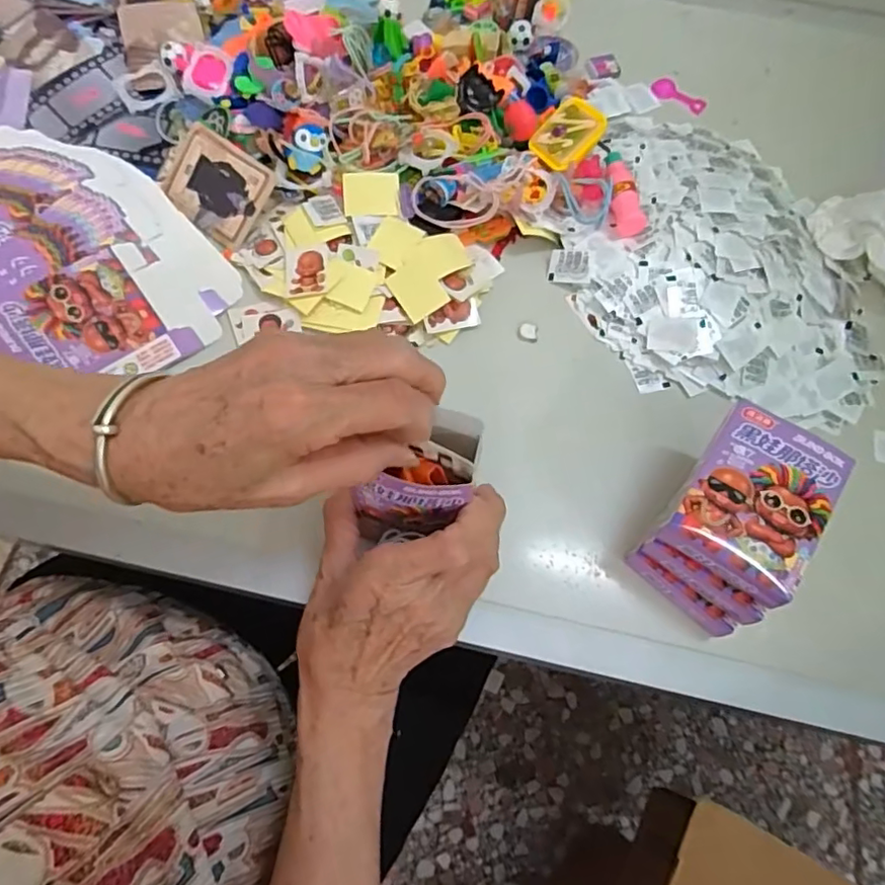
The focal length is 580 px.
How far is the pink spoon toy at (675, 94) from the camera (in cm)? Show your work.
Edges: (652, 82), (701, 113)
Actual size ≈ 5.0 cm
Apparent size = √((701 − 652)² + (113 − 82)²) = 58 px
Depth = focal length × actual size ÷ apparent size = 580 × 5.0 ÷ 58 = 50.0 cm
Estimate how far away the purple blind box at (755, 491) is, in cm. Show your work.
Edges: (806, 431), (720, 577)
Actual size ≈ 9.0 cm
Apparent size = √((806 − 720)² + (577 − 431)²) = 169 px
Depth = focal length × actual size ÷ apparent size = 580 × 9.0 ÷ 169 = 30.9 cm
